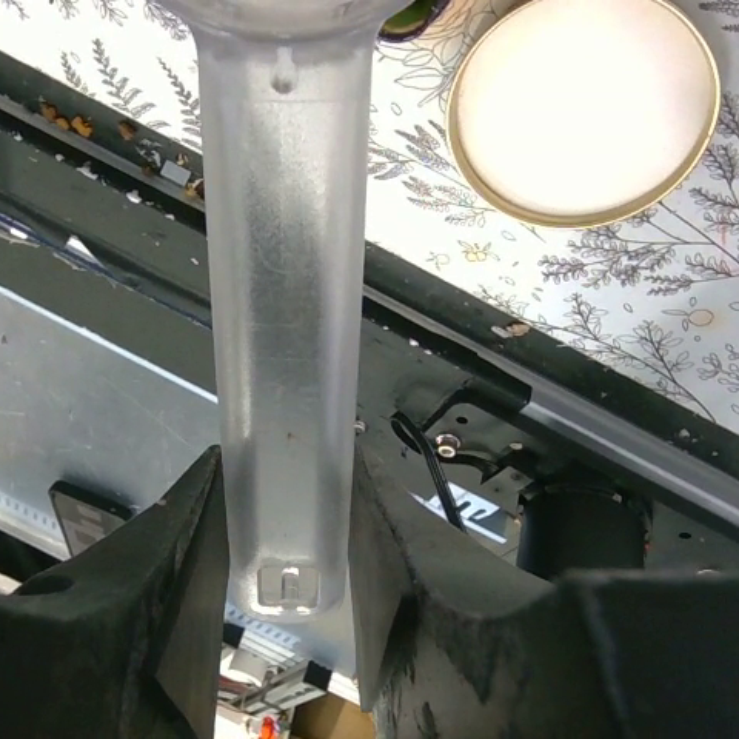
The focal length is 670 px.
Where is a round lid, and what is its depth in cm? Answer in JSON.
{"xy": [587, 88], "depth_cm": 22.2}
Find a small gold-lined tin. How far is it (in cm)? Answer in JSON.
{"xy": [542, 219], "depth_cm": 25.8}
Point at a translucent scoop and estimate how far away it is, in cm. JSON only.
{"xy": [284, 53], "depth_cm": 8.7}
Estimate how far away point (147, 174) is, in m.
0.335
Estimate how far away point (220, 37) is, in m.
0.086
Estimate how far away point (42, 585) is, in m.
0.073
